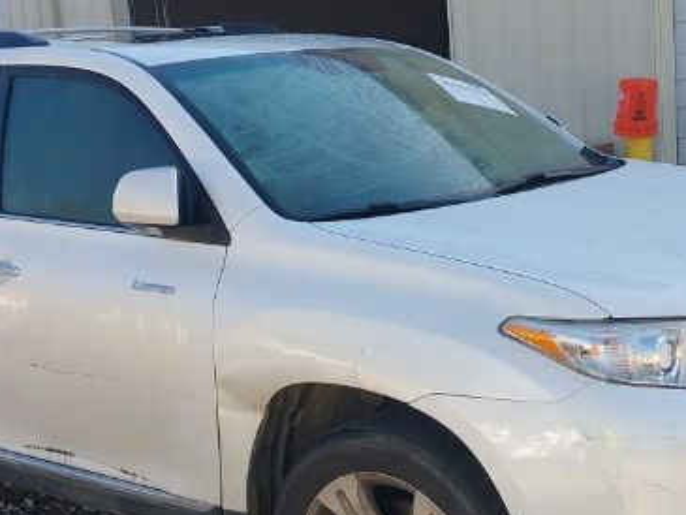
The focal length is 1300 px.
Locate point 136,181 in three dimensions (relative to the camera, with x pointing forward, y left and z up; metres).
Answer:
(3.73, 0.59, 0.22)

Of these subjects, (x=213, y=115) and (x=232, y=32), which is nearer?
(x=213, y=115)

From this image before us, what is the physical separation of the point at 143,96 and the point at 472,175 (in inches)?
41.4

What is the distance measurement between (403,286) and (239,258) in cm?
57

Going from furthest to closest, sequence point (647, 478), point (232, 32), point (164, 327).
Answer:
point (232, 32)
point (164, 327)
point (647, 478)

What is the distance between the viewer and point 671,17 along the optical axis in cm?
842

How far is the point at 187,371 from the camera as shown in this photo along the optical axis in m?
3.69

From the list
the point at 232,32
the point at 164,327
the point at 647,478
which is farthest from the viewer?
the point at 232,32

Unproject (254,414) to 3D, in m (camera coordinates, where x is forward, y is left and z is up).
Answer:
(3.56, 0.24, -0.43)

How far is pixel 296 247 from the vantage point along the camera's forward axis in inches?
138

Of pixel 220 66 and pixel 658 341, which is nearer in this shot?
pixel 658 341

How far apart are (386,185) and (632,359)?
113cm

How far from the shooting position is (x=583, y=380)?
295 cm

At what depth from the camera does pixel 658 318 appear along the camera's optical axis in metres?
2.96

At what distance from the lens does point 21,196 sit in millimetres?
4388

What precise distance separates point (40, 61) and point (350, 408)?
69.2 inches

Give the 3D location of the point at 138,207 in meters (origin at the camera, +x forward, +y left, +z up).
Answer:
(3.69, 0.58, 0.14)

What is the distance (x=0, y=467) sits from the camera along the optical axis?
4.47m

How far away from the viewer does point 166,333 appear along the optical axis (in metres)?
3.73

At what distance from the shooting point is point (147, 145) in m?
4.03

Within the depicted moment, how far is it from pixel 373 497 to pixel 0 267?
5.40 feet

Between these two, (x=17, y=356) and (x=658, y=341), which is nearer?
(x=658, y=341)

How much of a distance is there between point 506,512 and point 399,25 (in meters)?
20.8
